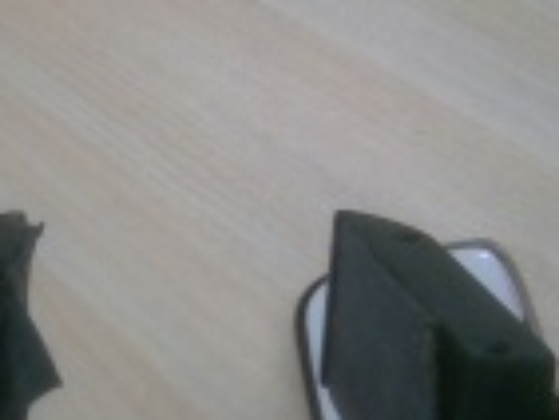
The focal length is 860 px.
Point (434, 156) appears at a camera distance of 18.6 centimetres.
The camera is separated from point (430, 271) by 8.8 centimetres.
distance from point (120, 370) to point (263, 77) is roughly 7.5 centimetres
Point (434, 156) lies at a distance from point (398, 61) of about 2.5 centimetres.
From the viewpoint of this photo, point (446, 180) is 18.4 centimetres away.
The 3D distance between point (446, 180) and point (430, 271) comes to 9.8 centimetres.
